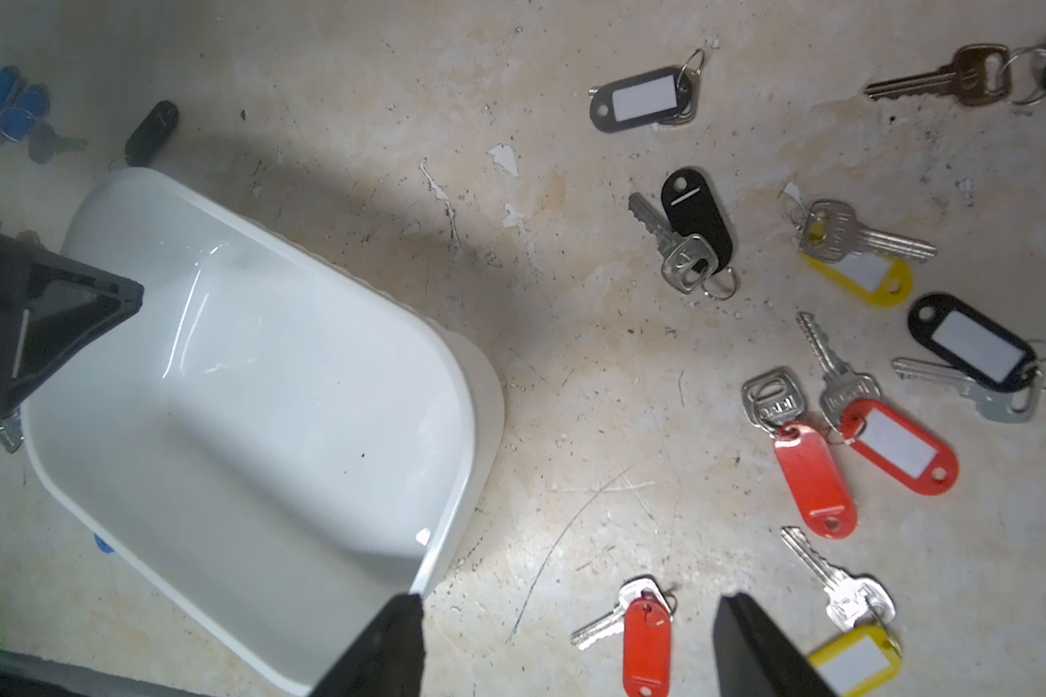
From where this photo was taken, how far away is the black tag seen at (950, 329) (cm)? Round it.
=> 20
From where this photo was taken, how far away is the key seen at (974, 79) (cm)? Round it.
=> 20
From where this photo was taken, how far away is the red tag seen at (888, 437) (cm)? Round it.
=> 21
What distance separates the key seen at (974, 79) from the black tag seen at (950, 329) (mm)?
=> 97
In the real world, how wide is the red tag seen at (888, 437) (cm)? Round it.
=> 2
